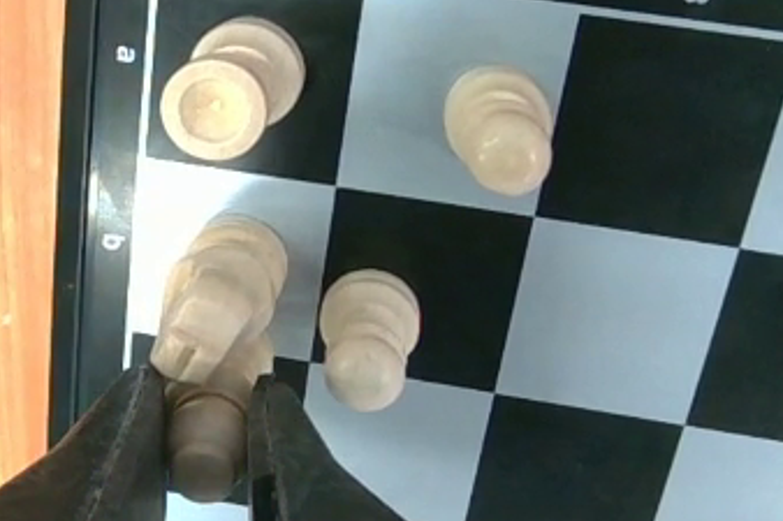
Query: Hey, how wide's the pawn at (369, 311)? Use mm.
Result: About 15mm
